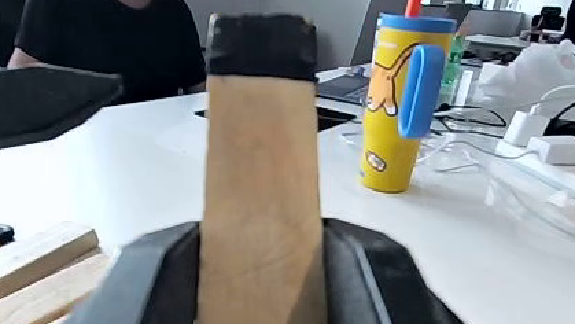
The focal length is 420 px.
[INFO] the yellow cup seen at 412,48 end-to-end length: 20 cm.
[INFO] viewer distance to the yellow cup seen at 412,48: 46 cm.
